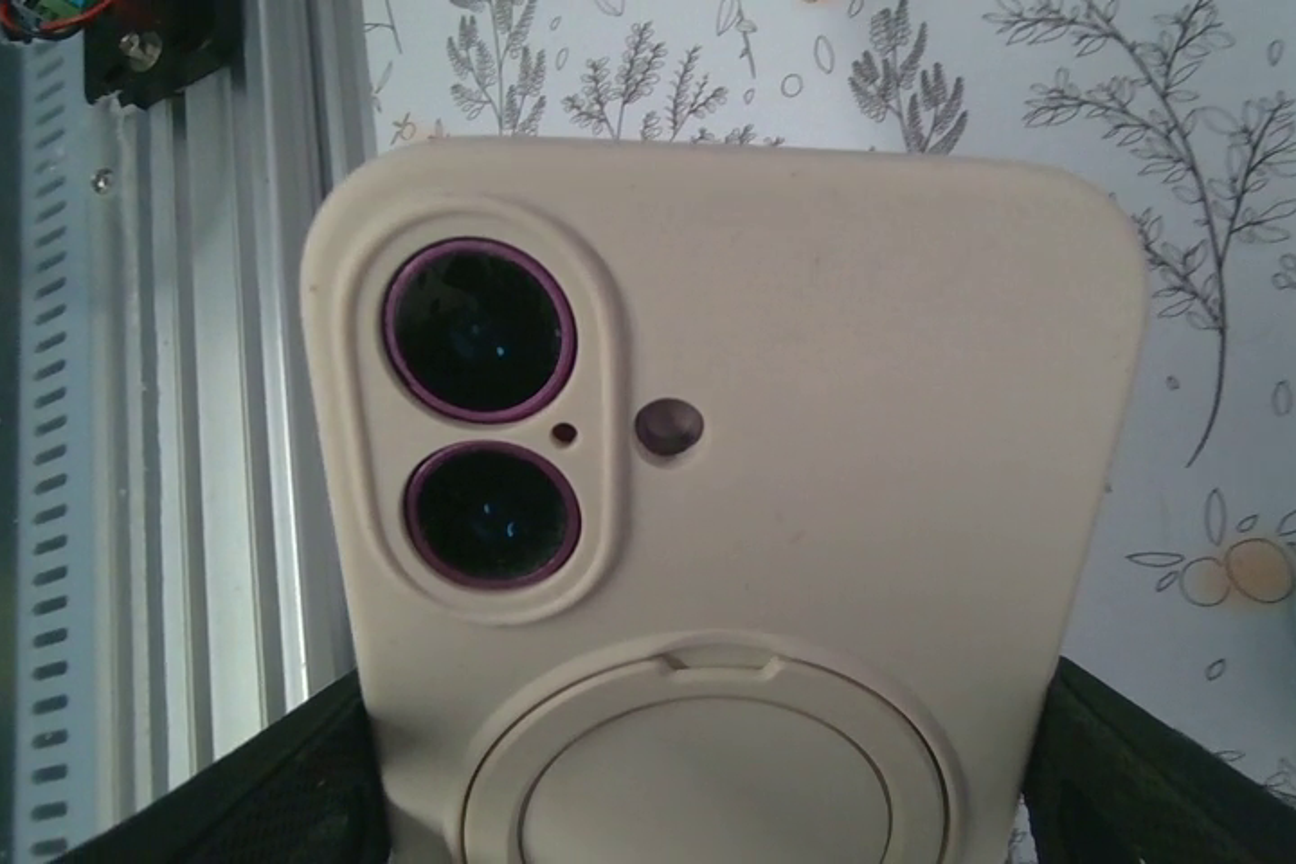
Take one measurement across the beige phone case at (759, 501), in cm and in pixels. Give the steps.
Real span ≈ 7.2 cm
Opposite edges: (332, 501), (1098, 501)
Apparent span = 1098 − 332 = 766 px
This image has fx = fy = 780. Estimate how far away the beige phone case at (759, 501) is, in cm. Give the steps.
Distance = focal length × real span / apparent span = 780 × 7.2 / 766 = 7.3 cm
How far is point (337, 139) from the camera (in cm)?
26.1
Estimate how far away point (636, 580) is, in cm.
7.5
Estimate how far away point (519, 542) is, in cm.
7.3
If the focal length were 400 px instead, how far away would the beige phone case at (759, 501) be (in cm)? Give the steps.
Distance = focal length × real span / apparent span = 400 × 7.2 / 766 = 3.8 cm
